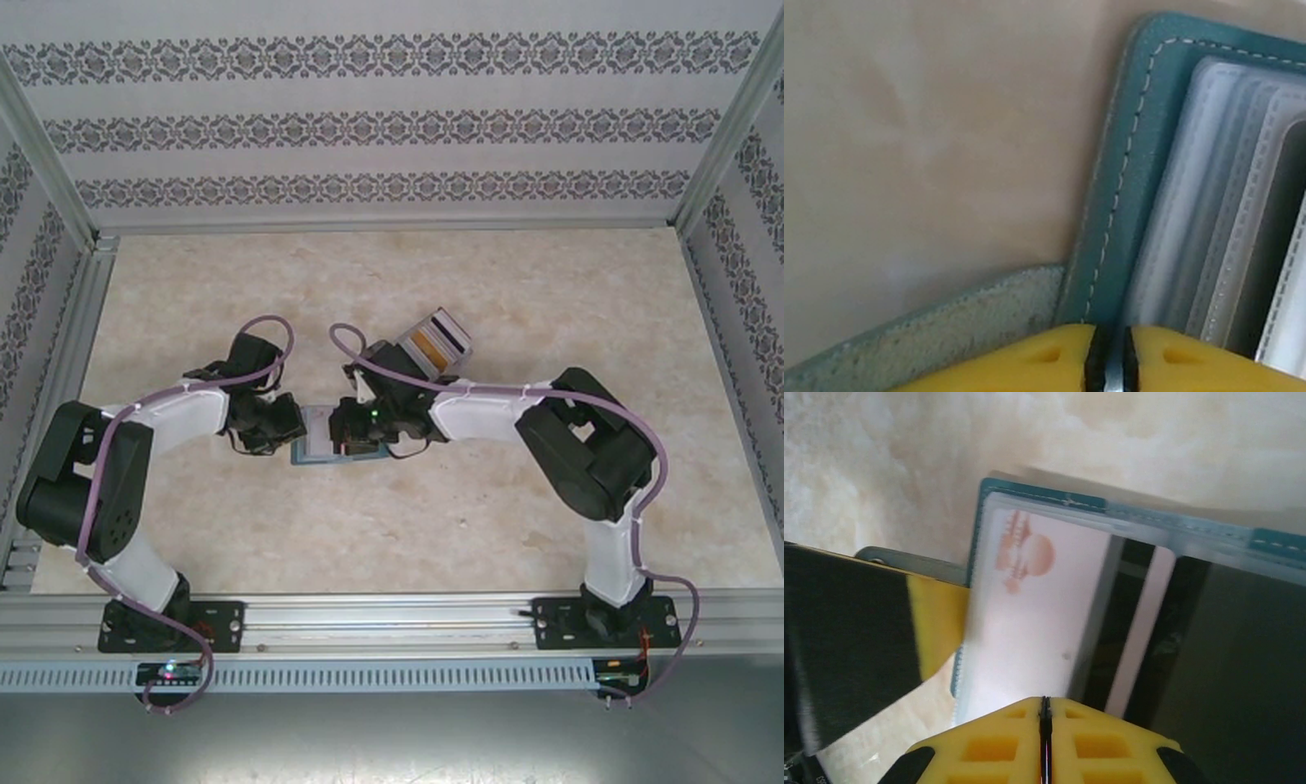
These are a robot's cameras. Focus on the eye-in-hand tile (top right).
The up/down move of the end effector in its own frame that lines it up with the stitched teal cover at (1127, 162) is 3.2 cm up.
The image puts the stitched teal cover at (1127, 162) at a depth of 8.3 cm.
